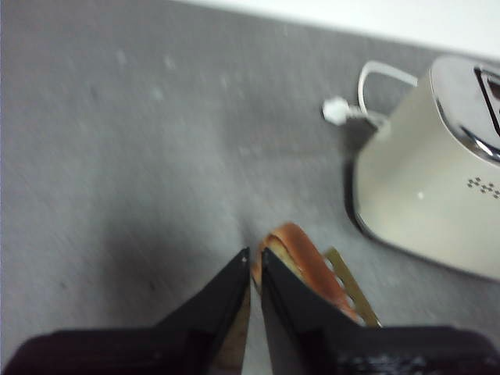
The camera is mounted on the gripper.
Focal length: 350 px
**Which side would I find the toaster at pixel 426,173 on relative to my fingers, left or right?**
right

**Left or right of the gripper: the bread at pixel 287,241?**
right

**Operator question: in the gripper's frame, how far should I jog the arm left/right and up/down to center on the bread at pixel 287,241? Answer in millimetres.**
21 mm to the right and 45 mm down

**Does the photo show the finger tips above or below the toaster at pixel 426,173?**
below

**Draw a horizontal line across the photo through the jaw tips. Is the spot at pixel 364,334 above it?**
no

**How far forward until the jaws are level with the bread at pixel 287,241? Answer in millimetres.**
95 mm

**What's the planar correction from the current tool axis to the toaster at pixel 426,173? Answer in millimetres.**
157 mm to the right and 31 mm down

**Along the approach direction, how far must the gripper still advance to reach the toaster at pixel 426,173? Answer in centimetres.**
19.7 cm

